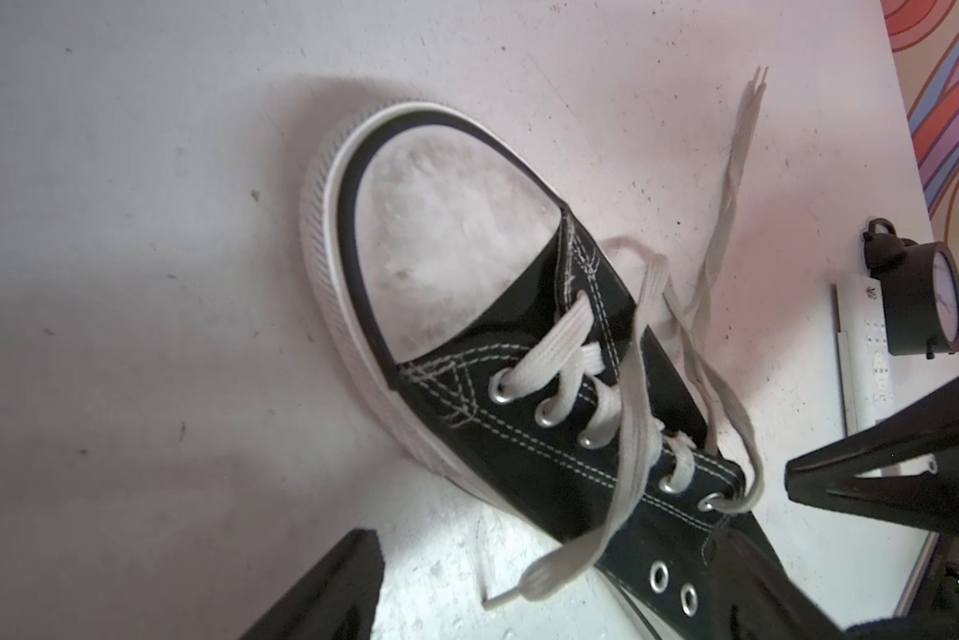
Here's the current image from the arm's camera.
Ranked by vertical place in the image, with rank 1 nearest the top edge, which of the white remote or the black clock has the lower-numbered rank?
The black clock.
Panning which way, right or left, would bring the black clock through the centre of the view before it exits?
Right.
If the gripper always grabs whichever remaining object is closest to the camera, would it grab the sneaker later than the white remote?
No.
First claim: the white remote is closer to the camera than the sneaker. Second claim: the sneaker is closer to the camera than the white remote. Which should be rejected, the first claim or the second claim?
The first claim.
Reading the objects left to right like words in a sentence, does the sneaker come after or before the black clock?
Before.
A pointer held at the sneaker should indicate the white remote. Which way in the image does it aim horizontally, right or left?
Right.
